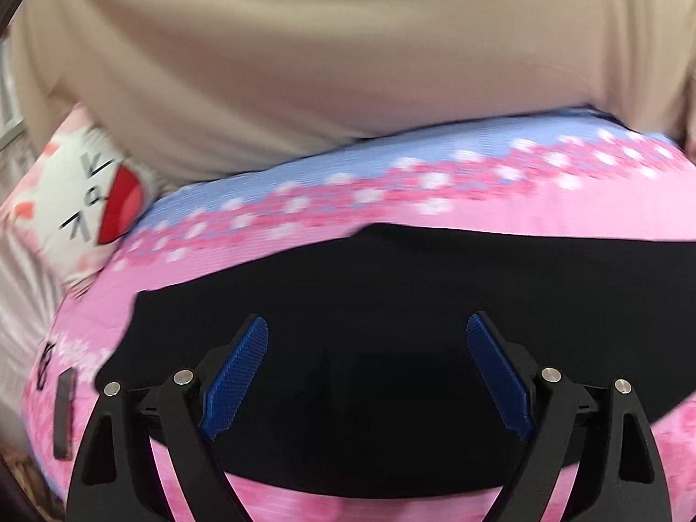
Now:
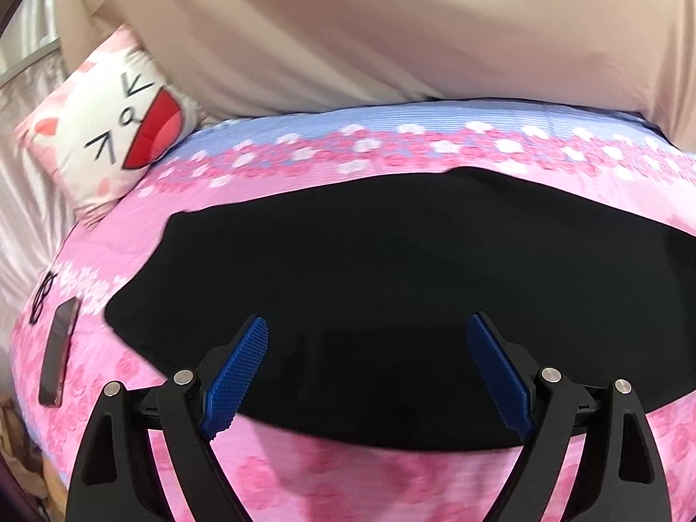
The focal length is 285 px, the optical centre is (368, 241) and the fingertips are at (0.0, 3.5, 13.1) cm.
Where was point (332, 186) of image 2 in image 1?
[264, 257]
